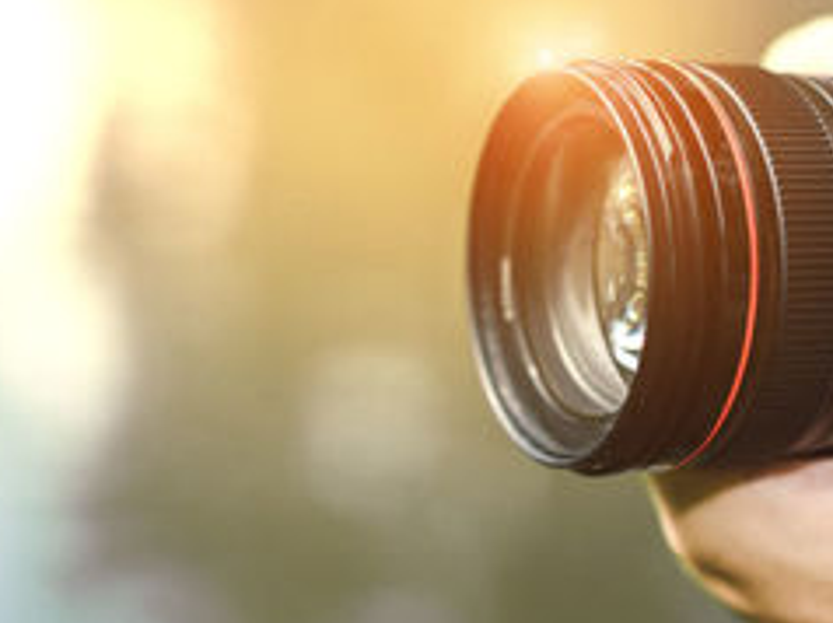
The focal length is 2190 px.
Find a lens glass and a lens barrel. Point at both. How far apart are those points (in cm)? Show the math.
Lens glass: at (582, 267), depth ≈ 45.7 cm
Lens barrel: at (722, 257), depth ≈ 40.4 cm
Difference across the image ≈ 2.5 cm
Depth difference = 45.7 - 40.4 = 5.3 cm
Straight-line distance = √(difference across the image² + depth difference²) = √(2.5² + 5.3²) = 5.9 cm
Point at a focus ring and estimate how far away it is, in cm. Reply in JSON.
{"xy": [799, 264], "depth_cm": 41.3}
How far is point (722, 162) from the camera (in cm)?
40.9
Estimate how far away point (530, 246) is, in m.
0.457
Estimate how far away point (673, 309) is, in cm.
40.1
